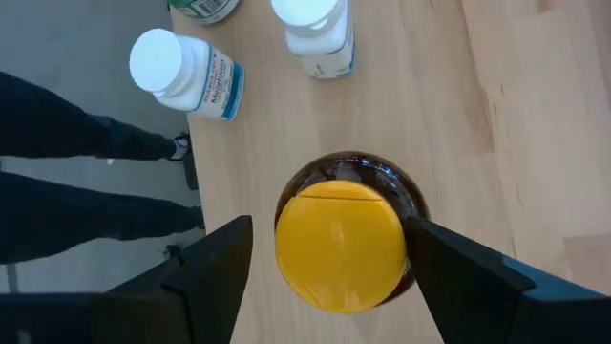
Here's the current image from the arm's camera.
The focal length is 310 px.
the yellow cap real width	42 mm
